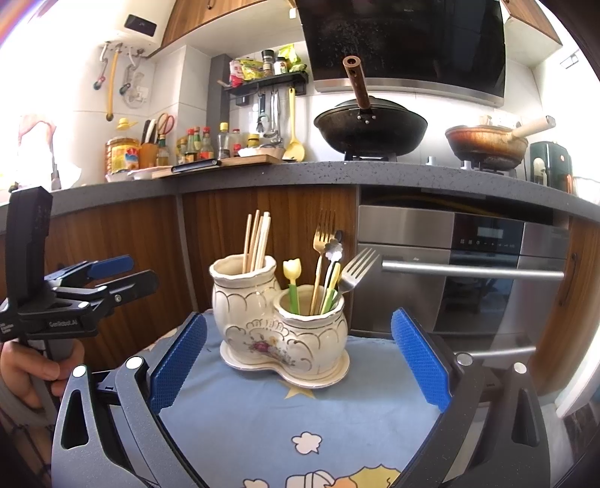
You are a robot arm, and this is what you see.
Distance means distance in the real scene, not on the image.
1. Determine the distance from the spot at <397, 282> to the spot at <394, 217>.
Just about 13.8cm.
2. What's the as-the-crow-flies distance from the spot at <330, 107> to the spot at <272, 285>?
Roughly 94.2cm in a straight line.
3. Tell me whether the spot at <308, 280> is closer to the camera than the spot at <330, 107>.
Yes
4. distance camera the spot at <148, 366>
Depth: 6.8cm.
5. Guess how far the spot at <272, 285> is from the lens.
Close to 27.2cm.
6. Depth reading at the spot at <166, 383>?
It's 6.6cm away.
